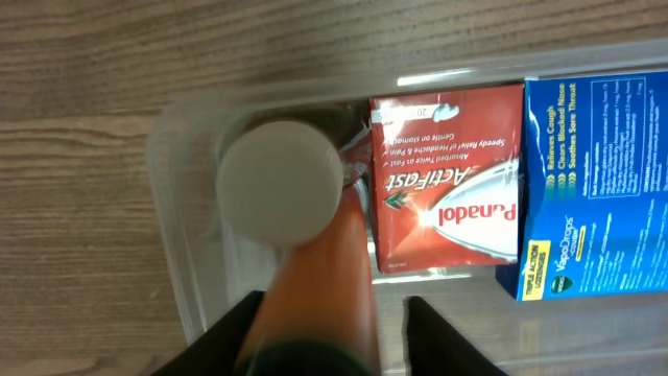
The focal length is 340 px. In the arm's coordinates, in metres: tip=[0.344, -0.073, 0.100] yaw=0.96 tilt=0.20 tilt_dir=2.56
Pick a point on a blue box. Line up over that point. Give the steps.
Blue box: at (595, 252)
Where the gripper would land: (335, 199)
Gap right in the picture: about 0.130 m
Gap up in the picture: about -0.014 m
Picture right, in the arm's axes = (cos(yaw), sin(yaw)) = (cos(0.96), sin(0.96)) = (0.574, 0.819)
Picture up, in the arm's axes = (-sin(yaw), cos(yaw)) = (-0.819, 0.574)
Move = gap right * picture right + gap up * picture up = 0.130 * (0.574, 0.819) + (-0.014) * (-0.819, 0.574) = (0.086, 0.098) m
Goal = tip + move = (0.344, -0.073) + (0.086, 0.098) = (0.430, 0.025) m
Length of the move = sqrt(0.086^2 + 0.098^2) = 0.130 m
Already lined up (within 0.02 m)? 0.130 >= 0.02, so no
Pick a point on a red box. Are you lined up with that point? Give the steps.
Red box: at (446, 135)
Where the gripper would land: (335, 199)
Gap right in the picture: about 0.050 m
Gap up in the picture: about 0.042 m
Picture right, in the arm's axes = (cos(yaw), sin(yaw)) = (cos(0.96), sin(0.96)) = (0.574, 0.819)
Picture up, in the arm's axes = (-sin(yaw), cos(yaw)) = (-0.819, 0.574)
Move = gap right * picture right + gap up * picture up = 0.050 * (0.574, 0.819) + 0.042 * (-0.819, 0.574) = (-0.006, 0.065) m
Goal = tip + move = (0.344, -0.073) + (-0.006, 0.065) = (0.338, -0.008) m
Length of the move = sqrt((-0.006)^2 + 0.065^2) = 0.065 m
Lined up (within 0.02 m)? 0.065 >= 0.02, so no
